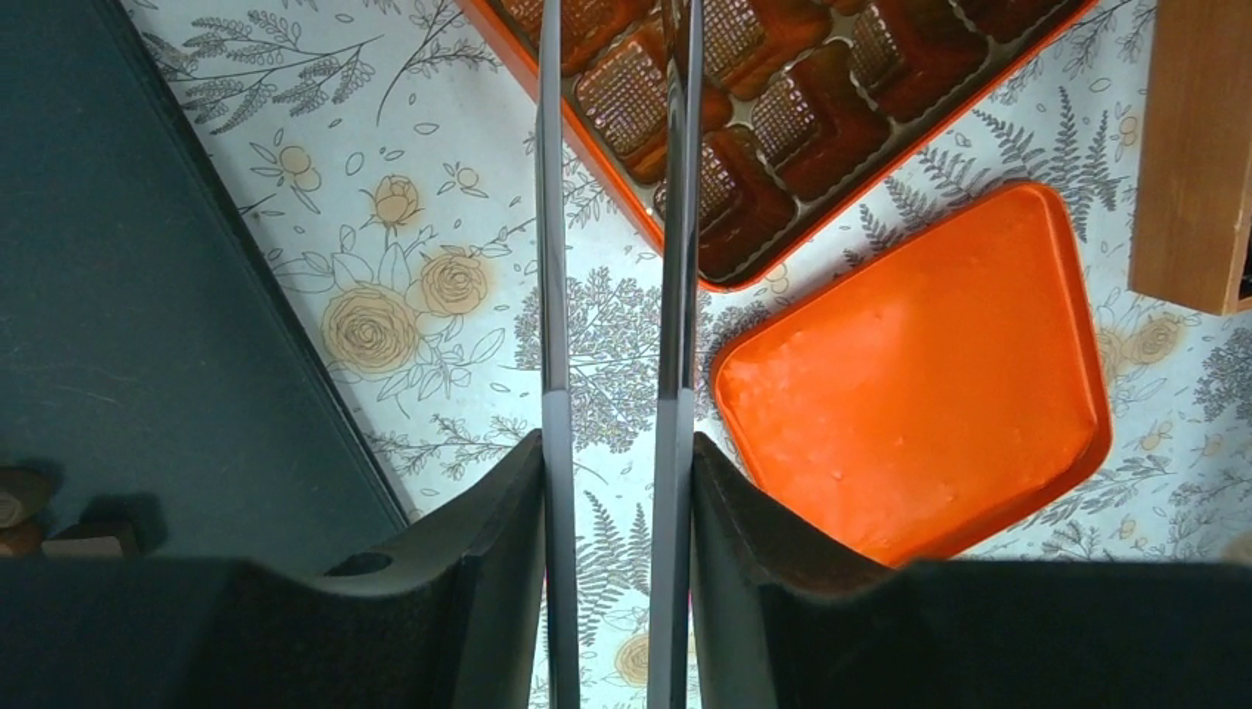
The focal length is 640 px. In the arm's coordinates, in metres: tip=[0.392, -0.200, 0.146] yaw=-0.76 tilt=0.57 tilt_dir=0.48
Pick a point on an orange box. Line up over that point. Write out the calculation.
Orange box: at (923, 55)
Going straight down, the gripper lands at: (560, 303)
Gap right in the picture ≈ 0.146 m
Gap up in the picture ≈ 0.100 m
Picture right, in the arm's axes = (cos(yaw), sin(yaw)) = (cos(-0.76), sin(-0.76)) = (0.725, -0.689)
Picture up, in the arm's axes = (-sin(yaw), cos(yaw)) = (0.689, 0.725)
Move = gap right · picture right + gap up · picture up = 0.146 · (0.725, -0.689) + 0.100 · (0.689, 0.725) = (0.175, -0.028) m
Goal = tip + move = (0.392, -0.200) + (0.175, -0.028) = (0.567, -0.228) m
Length of the move = √(0.175² + (-0.028)²) = 0.177 m
Lined up before the move (within 0.02 m)? 0.177 ≥ 0.02, so no
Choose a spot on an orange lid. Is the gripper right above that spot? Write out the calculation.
Orange lid: at (910, 395)
Going straight down, the gripper lands at: (560, 303)
Gap right in the picture ≈ 0.176 m
Gap up in the picture ≈ -0.055 m
Picture right, in the arm's axes = (cos(yaw), sin(yaw)) = (cos(-0.76), sin(-0.76)) = (0.725, -0.689)
Picture up, in the arm's axes = (-sin(yaw), cos(yaw)) = (0.689, 0.725)
Move = gap right · picture right + gap up · picture up = 0.176 · (0.725, -0.689) + (-0.055) · (0.689, 0.725) = (0.090, -0.161) m
Goal = tip + move = (0.392, -0.200) + (0.090, -0.161) = (0.482, -0.361) m
Length of the move = √(0.090² + (-0.161)²) = 0.184 m
Lined up (within 0.02 m)? 0.184 ≥ 0.02, so no
